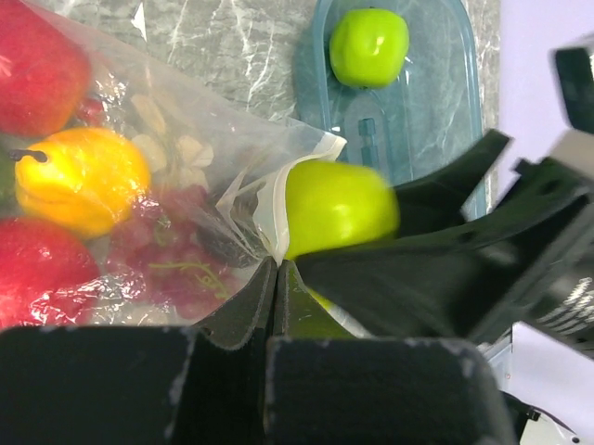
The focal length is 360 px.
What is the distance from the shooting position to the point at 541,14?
60.2 cm

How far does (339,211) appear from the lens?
6.93 inches

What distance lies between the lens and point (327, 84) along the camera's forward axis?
1.299 ft

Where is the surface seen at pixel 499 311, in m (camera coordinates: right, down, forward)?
(0.078, 0.033, 0.138)

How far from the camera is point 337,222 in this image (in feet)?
0.576

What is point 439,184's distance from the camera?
215 mm

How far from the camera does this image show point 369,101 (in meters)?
0.437

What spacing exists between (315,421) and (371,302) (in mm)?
142

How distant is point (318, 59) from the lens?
361 millimetres

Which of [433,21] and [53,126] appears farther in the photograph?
[433,21]

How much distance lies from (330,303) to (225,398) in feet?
0.408

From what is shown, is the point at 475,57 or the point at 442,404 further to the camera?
the point at 475,57

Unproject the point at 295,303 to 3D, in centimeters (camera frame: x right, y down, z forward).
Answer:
(0.0, 2.1, 9.5)

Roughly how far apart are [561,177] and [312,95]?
0.292 meters

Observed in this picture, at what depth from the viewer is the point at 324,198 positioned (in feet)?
0.584

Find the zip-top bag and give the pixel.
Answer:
(177, 139)

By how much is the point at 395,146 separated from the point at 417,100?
0.079 metres
